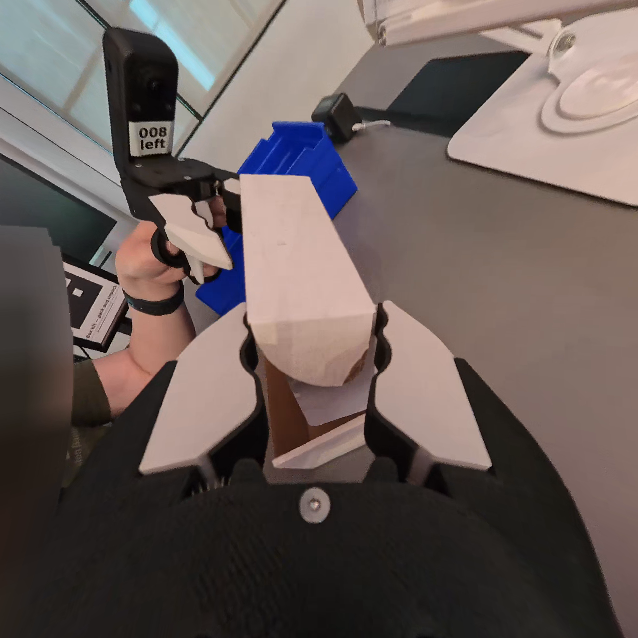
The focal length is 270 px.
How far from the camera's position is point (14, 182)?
1.044 meters

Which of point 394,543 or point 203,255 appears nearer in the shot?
point 394,543

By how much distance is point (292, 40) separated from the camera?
2.176m

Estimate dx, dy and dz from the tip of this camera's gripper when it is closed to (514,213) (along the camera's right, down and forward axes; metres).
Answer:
(0.173, -0.086, 0.090)

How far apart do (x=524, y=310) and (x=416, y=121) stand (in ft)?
1.080

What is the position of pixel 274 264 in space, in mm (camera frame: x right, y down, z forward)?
(-21, -26, 125)

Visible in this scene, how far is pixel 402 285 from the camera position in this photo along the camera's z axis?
0.920ft

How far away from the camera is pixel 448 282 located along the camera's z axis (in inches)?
9.80

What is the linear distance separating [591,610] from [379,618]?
3.4cm

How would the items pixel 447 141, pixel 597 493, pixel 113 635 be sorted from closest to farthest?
pixel 113 635, pixel 597 493, pixel 447 141

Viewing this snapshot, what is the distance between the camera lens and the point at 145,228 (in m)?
0.256

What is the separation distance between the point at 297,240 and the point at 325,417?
0.364ft

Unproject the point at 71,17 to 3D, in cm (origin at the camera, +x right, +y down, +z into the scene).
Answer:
(-164.9, -200.8, 178.2)

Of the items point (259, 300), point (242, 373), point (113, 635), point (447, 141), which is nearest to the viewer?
point (113, 635)

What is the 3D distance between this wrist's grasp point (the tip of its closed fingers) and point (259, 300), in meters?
0.044

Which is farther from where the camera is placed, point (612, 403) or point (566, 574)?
point (612, 403)

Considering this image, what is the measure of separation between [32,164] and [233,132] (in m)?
1.529

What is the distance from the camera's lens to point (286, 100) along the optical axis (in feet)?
7.856

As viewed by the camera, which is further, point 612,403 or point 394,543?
point 612,403

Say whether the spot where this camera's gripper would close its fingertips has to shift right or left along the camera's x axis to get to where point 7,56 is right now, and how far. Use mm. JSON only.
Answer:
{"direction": "left", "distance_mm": 2092}

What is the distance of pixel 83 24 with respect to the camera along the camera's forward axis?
1.815 m

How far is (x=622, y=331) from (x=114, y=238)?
306.7 cm

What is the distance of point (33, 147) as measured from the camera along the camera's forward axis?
6.547ft

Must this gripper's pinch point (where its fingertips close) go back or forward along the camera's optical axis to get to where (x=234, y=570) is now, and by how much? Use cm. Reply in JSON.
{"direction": "back", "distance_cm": 10.3}

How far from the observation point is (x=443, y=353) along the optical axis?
0.093 m

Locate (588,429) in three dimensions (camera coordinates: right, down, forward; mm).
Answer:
(157, 64, 155)

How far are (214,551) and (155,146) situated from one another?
30.1 centimetres
